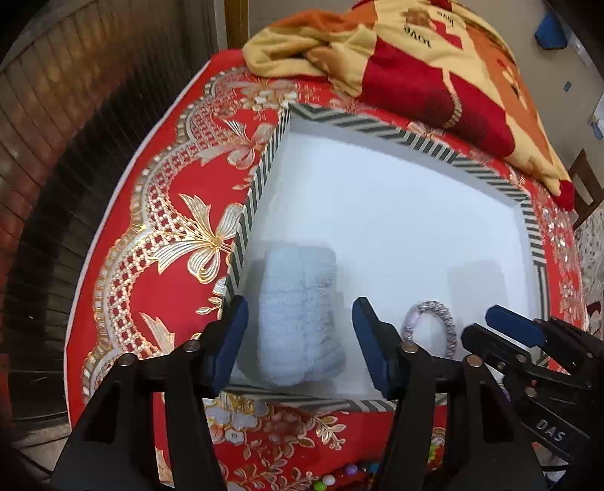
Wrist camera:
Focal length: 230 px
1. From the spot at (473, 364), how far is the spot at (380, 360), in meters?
Approximately 0.038m.
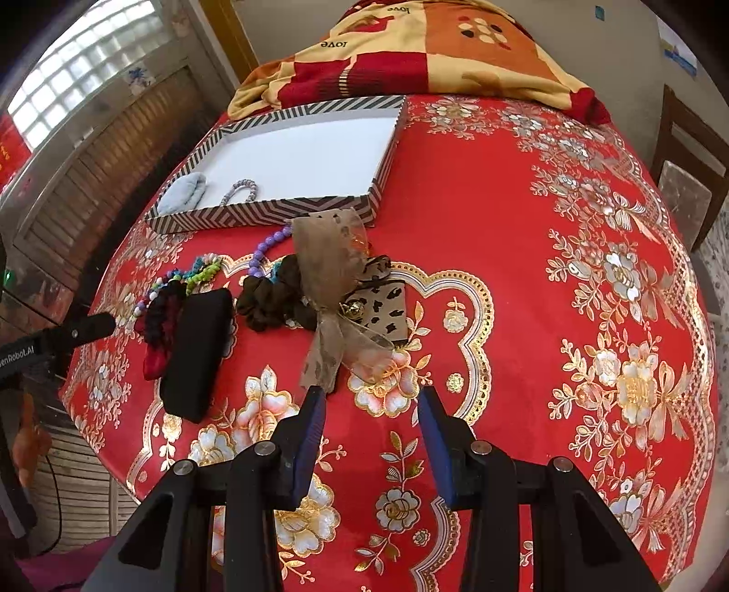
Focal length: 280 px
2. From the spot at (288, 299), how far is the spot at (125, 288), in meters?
Approximately 0.311m.
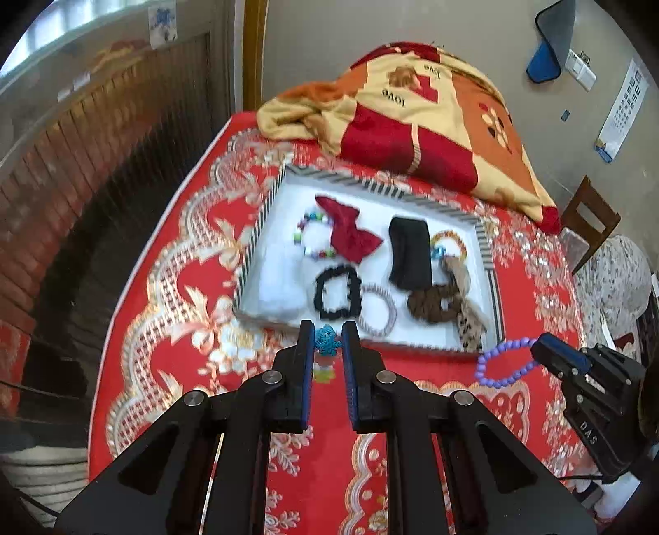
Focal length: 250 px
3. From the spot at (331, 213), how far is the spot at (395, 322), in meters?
Approximately 0.160m.
